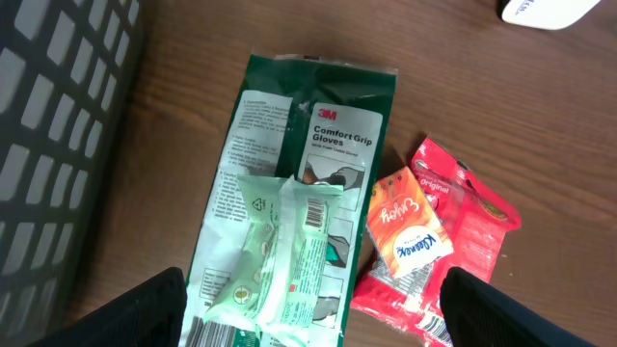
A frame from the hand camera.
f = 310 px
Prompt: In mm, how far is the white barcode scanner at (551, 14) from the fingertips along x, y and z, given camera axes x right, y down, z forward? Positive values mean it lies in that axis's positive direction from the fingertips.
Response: (260, -205, 237)

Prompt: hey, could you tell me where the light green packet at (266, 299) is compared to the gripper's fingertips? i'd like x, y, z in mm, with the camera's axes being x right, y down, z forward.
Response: (-30, 53, 121)

